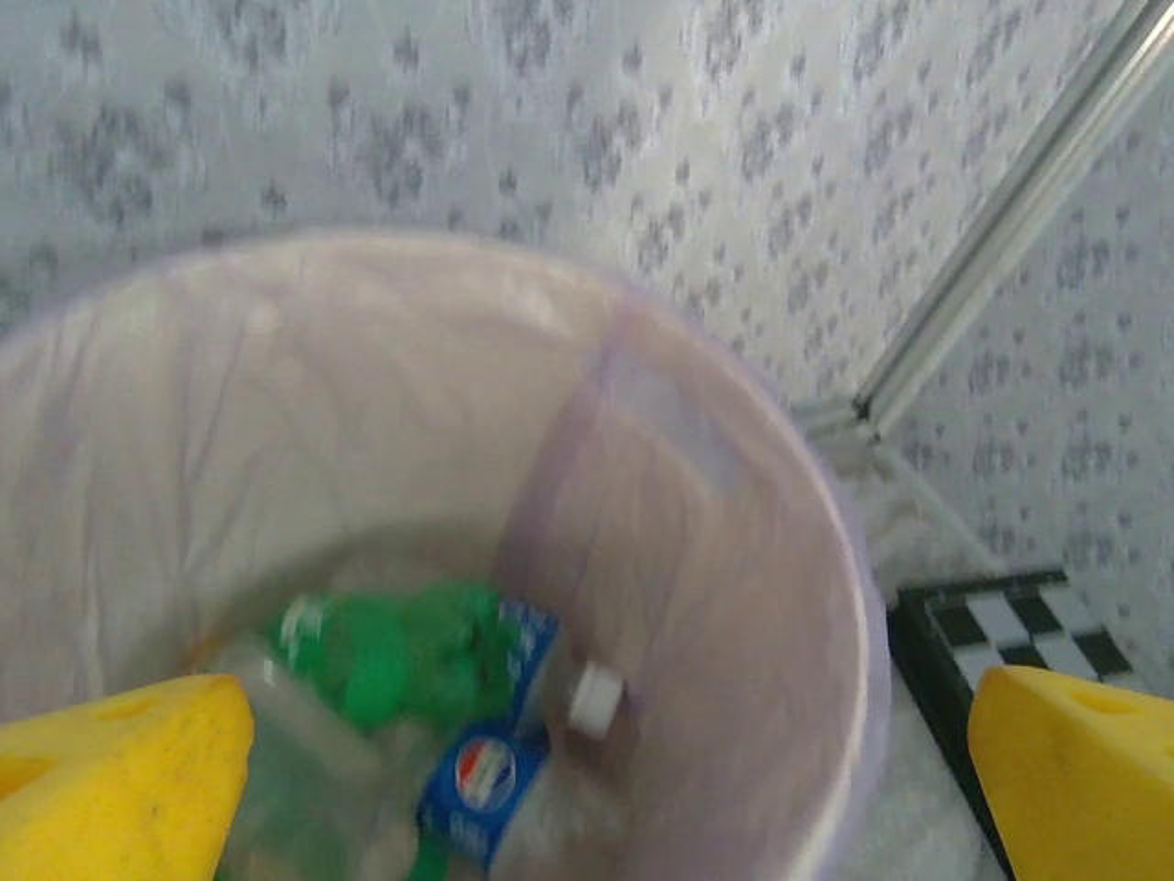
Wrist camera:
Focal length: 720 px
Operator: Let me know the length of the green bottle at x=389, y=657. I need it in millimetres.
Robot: approximately 111 mm
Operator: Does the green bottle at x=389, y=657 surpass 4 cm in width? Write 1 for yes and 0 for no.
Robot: 1
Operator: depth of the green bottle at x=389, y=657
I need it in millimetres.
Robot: approximately 317 mm
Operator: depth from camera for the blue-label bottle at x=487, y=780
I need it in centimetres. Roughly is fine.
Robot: approximately 33 cm
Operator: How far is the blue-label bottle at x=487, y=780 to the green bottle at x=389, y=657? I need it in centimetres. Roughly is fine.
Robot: approximately 7 cm
